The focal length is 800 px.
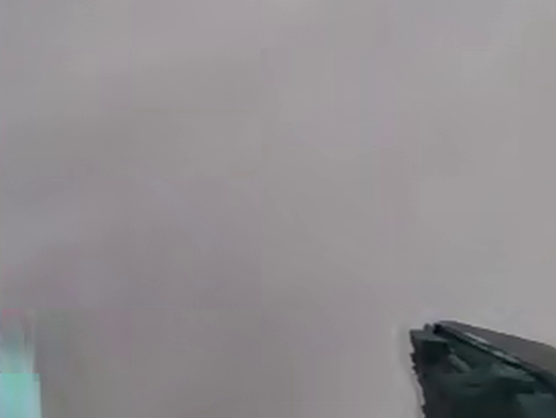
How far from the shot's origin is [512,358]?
8.4cm

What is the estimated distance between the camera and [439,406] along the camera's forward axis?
0.097 m

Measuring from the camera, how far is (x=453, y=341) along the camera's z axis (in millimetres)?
96

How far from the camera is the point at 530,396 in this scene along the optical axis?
0.078m
